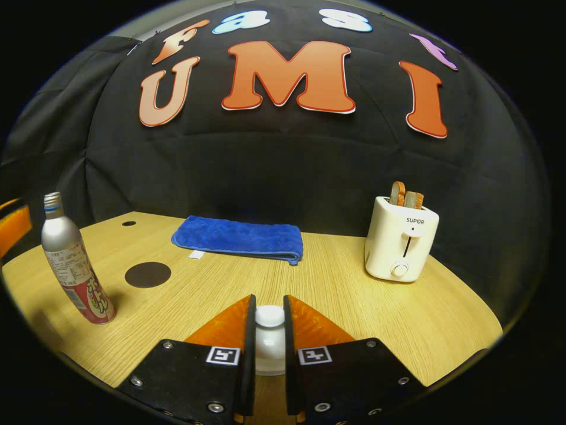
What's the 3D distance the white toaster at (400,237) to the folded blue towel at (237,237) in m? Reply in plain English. Straight-line distance, the white toaster at (400,237) to the folded blue towel at (237,237): 0.367 m.
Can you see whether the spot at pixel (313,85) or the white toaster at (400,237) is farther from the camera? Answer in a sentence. Of the spot at pixel (313,85) and the white toaster at (400,237), the one with the larger depth is the spot at pixel (313,85).
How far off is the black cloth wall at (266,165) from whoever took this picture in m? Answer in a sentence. The camera's distance to the black cloth wall at (266,165) comes out to 0.498 m.
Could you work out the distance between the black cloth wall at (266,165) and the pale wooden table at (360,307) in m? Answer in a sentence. As the crow flies, the black cloth wall at (266,165) to the pale wooden table at (360,307) is 0.437 m.
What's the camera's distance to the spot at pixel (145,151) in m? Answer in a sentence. The spot at pixel (145,151) lies at roughly 0.524 m from the camera.
